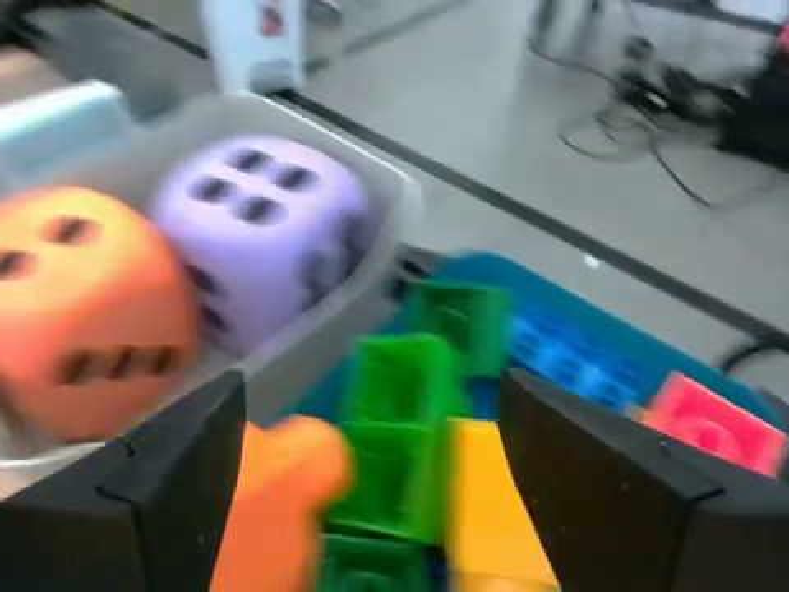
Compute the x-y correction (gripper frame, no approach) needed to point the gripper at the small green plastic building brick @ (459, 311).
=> 47 mm to the right, 23 mm down
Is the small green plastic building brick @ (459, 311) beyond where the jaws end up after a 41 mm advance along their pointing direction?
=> yes
